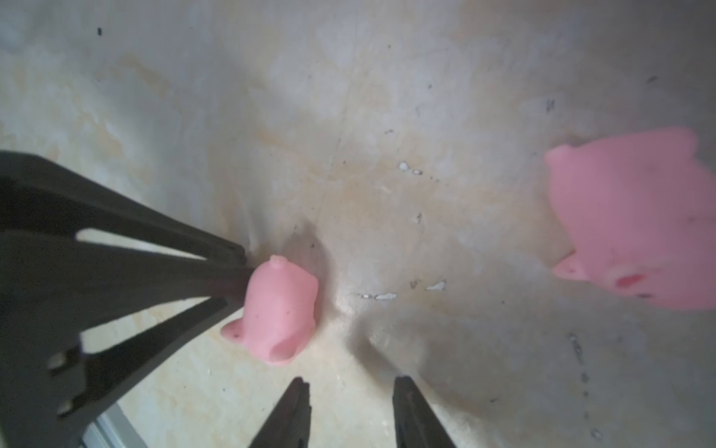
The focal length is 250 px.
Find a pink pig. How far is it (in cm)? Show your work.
Pixel: (274, 329)
Opposite edges: (246, 293), (313, 332)
Span in pixels = sqrt((313 - 246)^2 + (332 - 293)^2) = 78 px
True span ≈ 3.3 cm
Distance from the camera = focal length * true span / span in pixels = 250 * 3.3 / 78 = 10.6 cm
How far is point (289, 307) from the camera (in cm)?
10.1
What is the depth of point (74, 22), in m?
0.175
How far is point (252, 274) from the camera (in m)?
0.110
